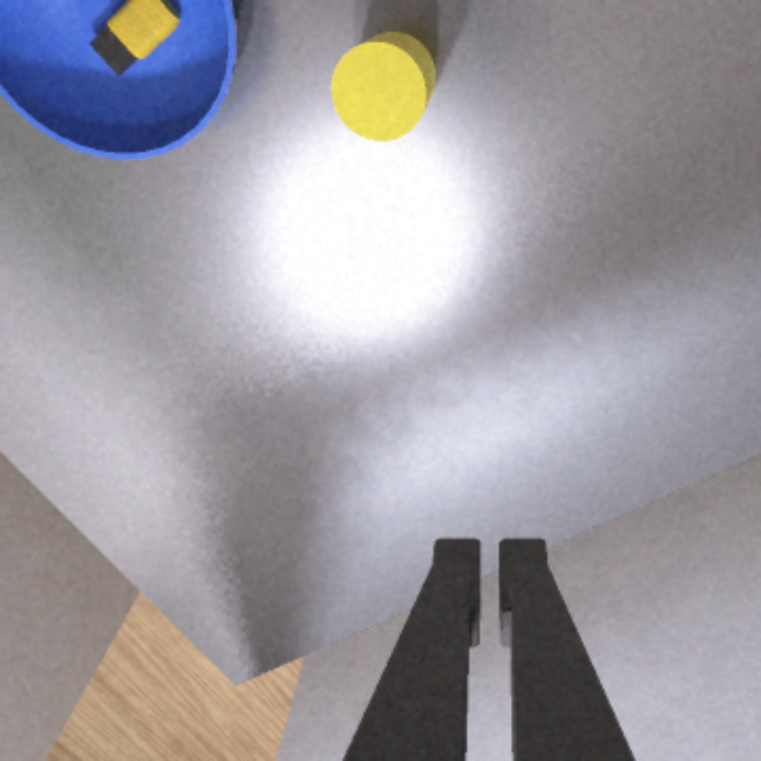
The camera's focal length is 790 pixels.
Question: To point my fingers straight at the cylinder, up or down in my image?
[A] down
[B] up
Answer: B

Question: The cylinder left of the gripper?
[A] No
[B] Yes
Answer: B

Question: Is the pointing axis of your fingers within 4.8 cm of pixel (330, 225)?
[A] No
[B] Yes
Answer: A

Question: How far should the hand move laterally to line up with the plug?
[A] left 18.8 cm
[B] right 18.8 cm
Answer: A

